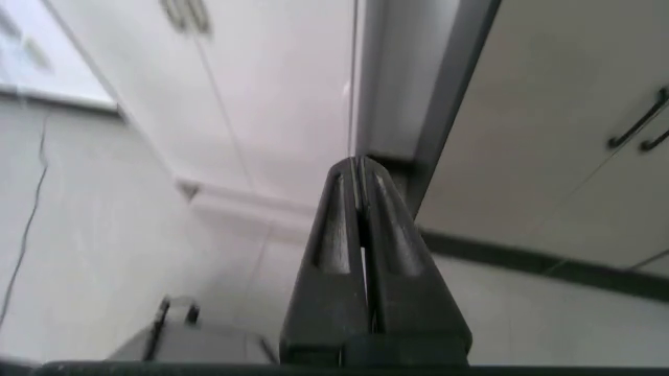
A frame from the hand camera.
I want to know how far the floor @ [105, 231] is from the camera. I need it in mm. 1114 mm.
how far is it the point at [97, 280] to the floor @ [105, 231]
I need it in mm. 160 mm.
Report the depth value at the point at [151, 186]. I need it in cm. 119.1 cm.
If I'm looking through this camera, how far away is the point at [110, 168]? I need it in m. 1.238 m.
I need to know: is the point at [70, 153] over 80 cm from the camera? Yep.
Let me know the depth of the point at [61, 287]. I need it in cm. 104.1 cm.
